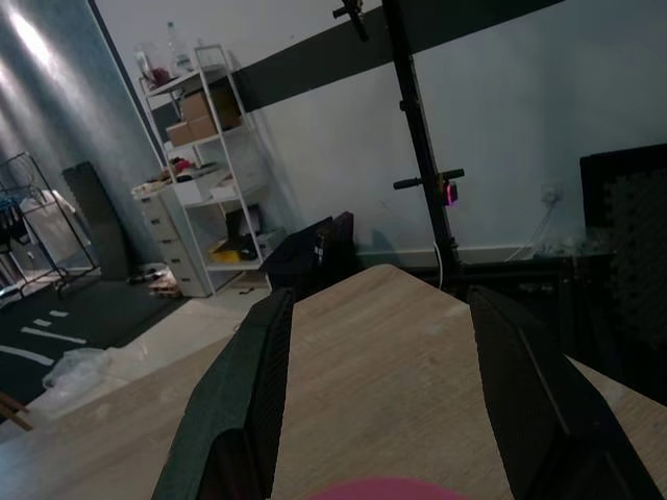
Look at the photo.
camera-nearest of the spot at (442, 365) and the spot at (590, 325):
the spot at (442, 365)
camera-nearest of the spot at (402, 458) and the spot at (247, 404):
the spot at (247, 404)
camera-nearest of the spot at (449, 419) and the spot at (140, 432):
the spot at (449, 419)
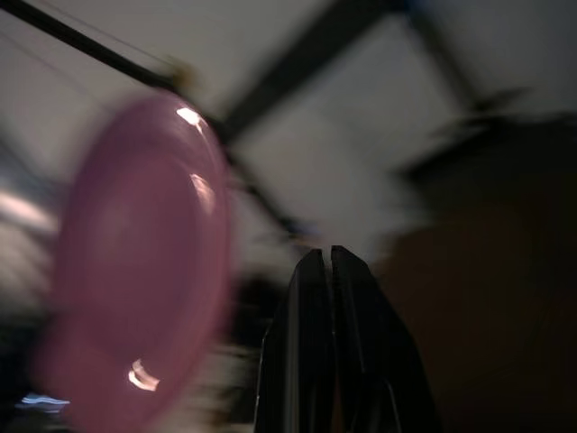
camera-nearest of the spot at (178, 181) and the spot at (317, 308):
the spot at (317, 308)
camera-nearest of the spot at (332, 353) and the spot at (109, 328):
the spot at (332, 353)
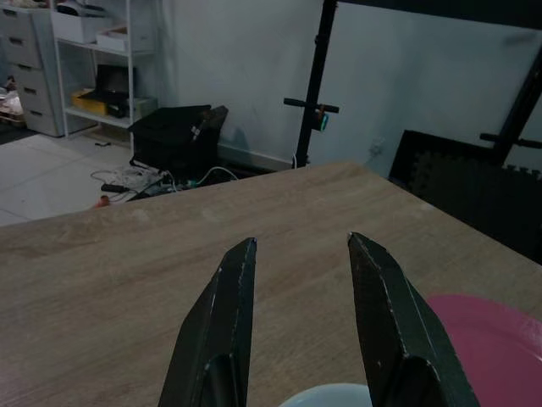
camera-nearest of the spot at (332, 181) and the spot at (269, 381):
the spot at (269, 381)
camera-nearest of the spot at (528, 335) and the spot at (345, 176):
the spot at (528, 335)
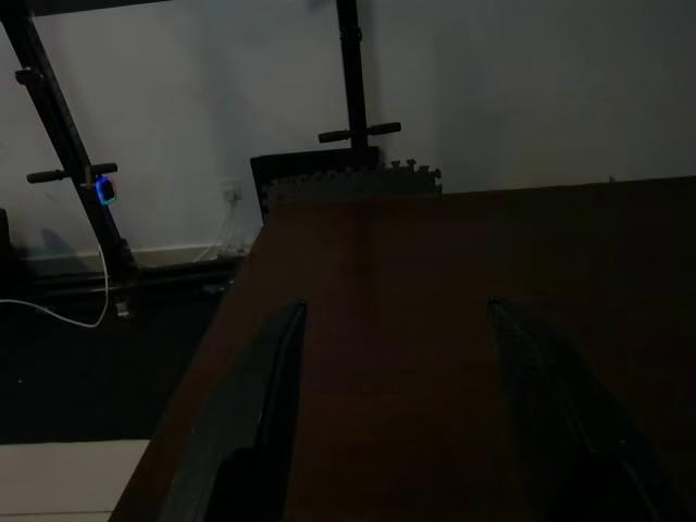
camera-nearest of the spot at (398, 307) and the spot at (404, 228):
the spot at (398, 307)
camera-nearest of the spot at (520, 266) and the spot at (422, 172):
the spot at (520, 266)
